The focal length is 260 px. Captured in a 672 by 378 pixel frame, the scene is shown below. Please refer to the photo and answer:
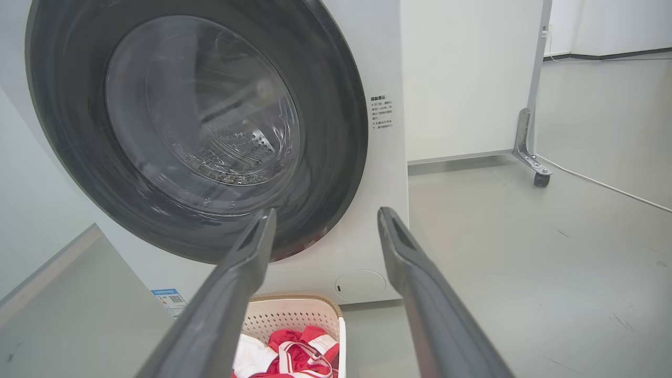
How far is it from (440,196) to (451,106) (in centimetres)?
33.5

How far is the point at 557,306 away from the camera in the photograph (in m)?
0.538

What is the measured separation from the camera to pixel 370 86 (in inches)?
14.39

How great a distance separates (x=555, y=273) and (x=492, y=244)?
159mm

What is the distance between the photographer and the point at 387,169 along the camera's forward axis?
434mm

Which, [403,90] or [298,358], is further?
[298,358]

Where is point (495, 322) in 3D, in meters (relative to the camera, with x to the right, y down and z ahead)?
(0.340, 0.238, 0.537)

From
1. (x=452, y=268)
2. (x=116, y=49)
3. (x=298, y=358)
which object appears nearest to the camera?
(x=116, y=49)

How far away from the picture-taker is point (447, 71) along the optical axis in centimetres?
88.2

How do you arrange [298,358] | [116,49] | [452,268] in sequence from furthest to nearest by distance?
[452,268] → [298,358] → [116,49]

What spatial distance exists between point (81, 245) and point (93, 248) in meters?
0.056

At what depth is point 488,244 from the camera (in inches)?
28.83

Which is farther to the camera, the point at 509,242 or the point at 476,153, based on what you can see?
the point at 476,153

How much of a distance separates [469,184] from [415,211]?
285 millimetres

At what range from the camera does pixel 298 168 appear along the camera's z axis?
43.3cm

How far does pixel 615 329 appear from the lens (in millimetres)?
471

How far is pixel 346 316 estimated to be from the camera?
0.623 meters

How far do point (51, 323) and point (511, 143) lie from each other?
1.761m

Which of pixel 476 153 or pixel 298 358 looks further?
pixel 476 153

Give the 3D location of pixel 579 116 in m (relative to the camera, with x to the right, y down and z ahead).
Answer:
(1.351, -0.519, 1.364)

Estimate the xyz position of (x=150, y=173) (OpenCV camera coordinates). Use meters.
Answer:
(-0.330, -0.066, 0.455)

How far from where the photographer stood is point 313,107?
0.371 meters

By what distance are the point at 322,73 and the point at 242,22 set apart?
115 mm
